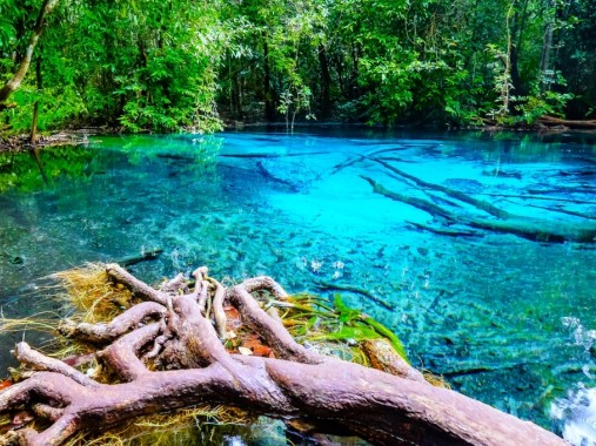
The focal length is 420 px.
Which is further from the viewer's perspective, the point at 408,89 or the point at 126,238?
the point at 408,89

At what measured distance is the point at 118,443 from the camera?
1.54m

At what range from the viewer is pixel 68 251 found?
13.5 feet

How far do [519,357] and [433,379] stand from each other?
817 millimetres

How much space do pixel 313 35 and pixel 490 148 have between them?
357 inches

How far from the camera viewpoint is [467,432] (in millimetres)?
1472

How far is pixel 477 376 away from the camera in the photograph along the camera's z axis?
2681mm

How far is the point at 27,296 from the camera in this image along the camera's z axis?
310cm

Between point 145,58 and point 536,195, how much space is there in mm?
14065

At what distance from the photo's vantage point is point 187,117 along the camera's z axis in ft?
53.3

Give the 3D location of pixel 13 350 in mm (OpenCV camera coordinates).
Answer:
(-1689, 758, 2317)

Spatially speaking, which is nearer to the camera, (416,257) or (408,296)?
(408,296)

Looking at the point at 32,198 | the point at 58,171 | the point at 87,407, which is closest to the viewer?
the point at 87,407

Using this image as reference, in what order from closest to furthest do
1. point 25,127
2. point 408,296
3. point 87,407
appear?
point 87,407, point 408,296, point 25,127

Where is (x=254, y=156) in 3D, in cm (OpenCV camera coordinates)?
(-121, -181, 1127)

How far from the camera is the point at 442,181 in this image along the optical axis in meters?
8.65

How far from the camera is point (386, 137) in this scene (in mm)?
15857

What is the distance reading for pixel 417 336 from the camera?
3098 mm

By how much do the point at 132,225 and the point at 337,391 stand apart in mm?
4223

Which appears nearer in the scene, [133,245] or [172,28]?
[133,245]

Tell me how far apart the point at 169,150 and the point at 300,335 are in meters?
10.7

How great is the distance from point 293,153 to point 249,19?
33.4 ft

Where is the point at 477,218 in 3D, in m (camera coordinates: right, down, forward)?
(2.51, -0.06, 6.18)
